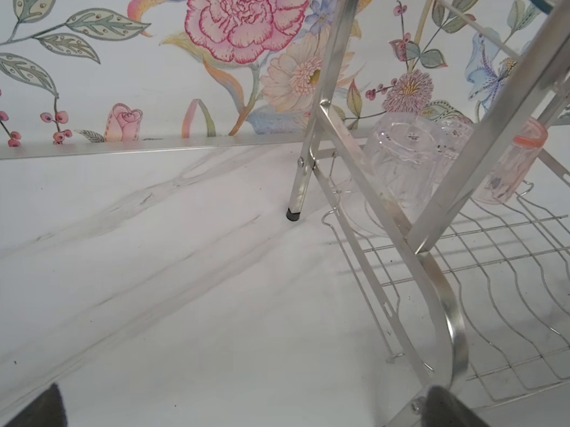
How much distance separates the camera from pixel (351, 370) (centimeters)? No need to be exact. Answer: About 34cm
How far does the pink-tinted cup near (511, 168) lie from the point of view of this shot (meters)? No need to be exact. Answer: About 0.43m
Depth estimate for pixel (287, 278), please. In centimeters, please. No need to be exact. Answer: About 39cm
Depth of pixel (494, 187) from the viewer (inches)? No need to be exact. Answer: About 18in
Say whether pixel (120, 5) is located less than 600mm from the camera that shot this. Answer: Yes
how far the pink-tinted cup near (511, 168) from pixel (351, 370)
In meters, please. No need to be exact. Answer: About 0.27m
